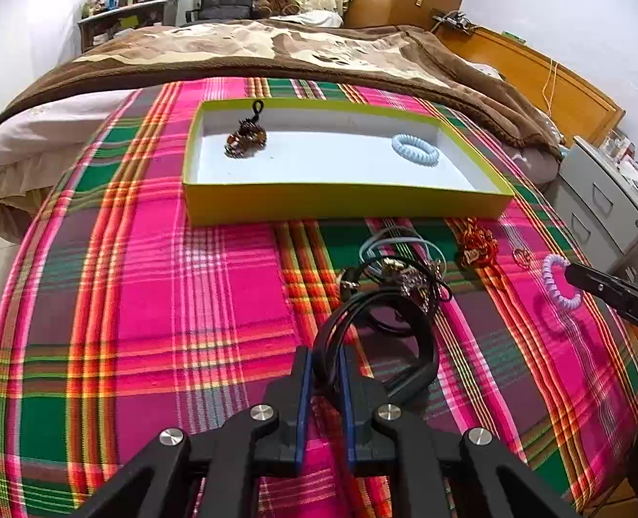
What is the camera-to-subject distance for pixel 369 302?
5.38 inches

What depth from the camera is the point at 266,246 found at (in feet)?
0.593

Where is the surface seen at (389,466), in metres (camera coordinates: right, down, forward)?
(0.017, 0.049, 0.057)

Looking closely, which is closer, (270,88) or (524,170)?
(270,88)

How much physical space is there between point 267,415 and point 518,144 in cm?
94.0

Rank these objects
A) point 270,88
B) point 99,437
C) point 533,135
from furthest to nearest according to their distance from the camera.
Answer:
point 533,135, point 270,88, point 99,437

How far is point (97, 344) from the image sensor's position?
118 millimetres

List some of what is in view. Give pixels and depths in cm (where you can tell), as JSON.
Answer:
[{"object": "black bangle", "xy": [423, 357]}, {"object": "lilac coil bracelet", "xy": [558, 284]}, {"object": "brown blanket", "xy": [280, 47]}, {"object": "pale blue coil bracelet", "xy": [416, 150]}, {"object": "yellow-green box", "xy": [348, 199], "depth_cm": 19.4}, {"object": "red-gold ornament", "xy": [476, 245], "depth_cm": 19.3}]

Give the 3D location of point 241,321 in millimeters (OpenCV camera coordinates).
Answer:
(-40, 32, 146)

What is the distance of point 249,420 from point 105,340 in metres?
0.108

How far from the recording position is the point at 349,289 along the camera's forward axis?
157 millimetres

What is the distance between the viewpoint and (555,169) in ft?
2.428

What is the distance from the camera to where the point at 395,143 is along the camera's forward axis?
0.297 meters

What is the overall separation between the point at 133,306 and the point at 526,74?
1.813 m

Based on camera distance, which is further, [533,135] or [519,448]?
[533,135]

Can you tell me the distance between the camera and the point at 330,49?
977 millimetres

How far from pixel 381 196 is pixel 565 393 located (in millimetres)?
202

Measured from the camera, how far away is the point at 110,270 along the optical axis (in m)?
0.147
